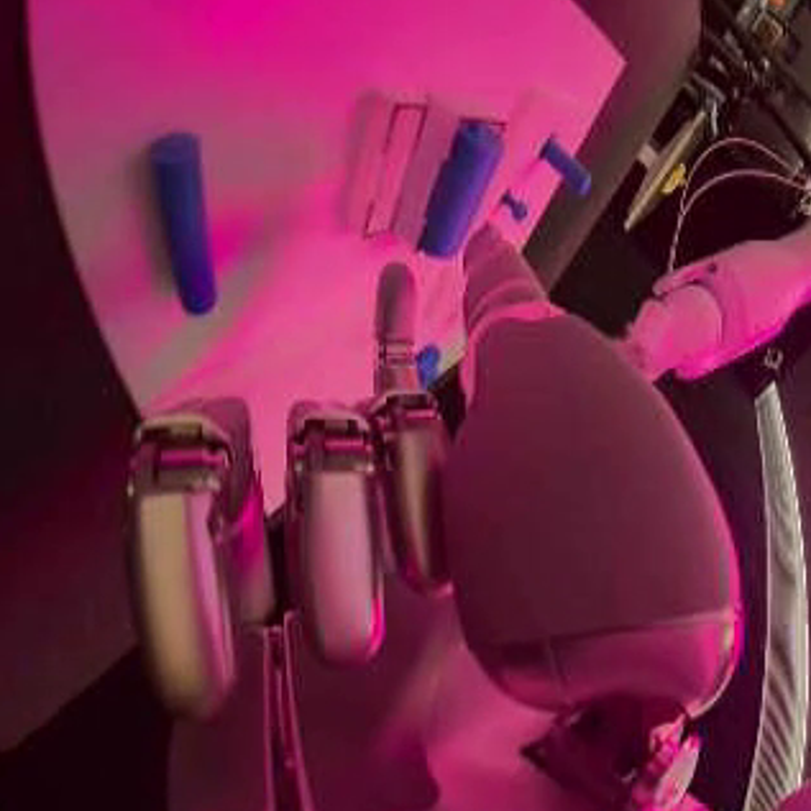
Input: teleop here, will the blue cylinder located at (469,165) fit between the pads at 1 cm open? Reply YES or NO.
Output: NO
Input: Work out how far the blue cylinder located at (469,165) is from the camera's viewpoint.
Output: About 15 cm.
